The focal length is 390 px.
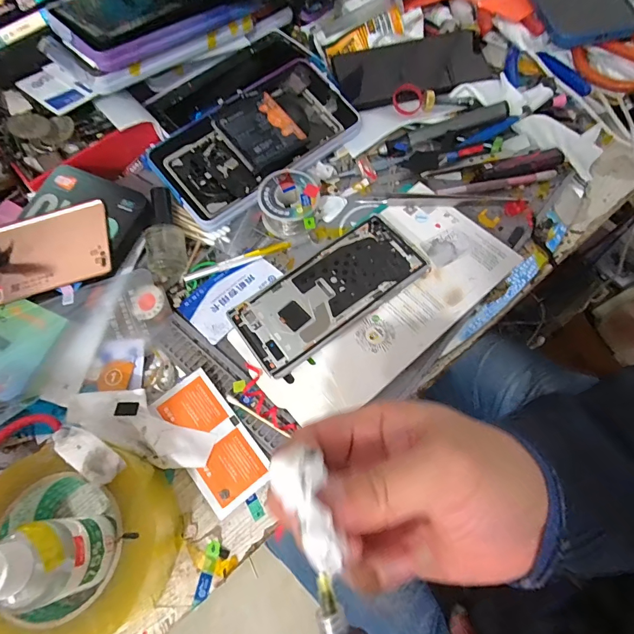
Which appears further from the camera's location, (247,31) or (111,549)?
(247,31)

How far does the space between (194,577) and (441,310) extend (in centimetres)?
26.5

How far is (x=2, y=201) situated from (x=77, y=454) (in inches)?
10.81

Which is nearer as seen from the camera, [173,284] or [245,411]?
[245,411]

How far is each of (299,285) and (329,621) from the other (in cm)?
23.4

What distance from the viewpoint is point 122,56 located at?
0.350 metres

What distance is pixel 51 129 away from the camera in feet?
1.245

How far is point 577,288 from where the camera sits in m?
0.696

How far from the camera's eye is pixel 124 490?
0.247 m

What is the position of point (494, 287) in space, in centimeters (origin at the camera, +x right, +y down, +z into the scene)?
(15.2, -2.5, 33.6)

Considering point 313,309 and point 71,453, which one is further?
point 313,309

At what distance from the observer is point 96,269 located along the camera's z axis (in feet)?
1.043

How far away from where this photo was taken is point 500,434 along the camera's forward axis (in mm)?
177

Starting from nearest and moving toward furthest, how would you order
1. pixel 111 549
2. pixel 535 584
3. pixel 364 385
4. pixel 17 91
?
pixel 535 584, pixel 111 549, pixel 364 385, pixel 17 91

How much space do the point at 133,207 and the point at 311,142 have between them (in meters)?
0.173

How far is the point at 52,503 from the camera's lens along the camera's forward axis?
0.281 metres

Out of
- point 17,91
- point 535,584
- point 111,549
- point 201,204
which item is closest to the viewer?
point 535,584

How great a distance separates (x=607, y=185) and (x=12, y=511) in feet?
1.810

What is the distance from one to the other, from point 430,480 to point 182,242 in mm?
288

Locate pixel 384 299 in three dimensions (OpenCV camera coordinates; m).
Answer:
(0.055, -0.014, 0.322)

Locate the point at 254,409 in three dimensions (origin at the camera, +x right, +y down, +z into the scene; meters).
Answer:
(-0.048, 0.071, 0.303)

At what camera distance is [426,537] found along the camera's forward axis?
0.565 feet

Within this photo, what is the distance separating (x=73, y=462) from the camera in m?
0.243
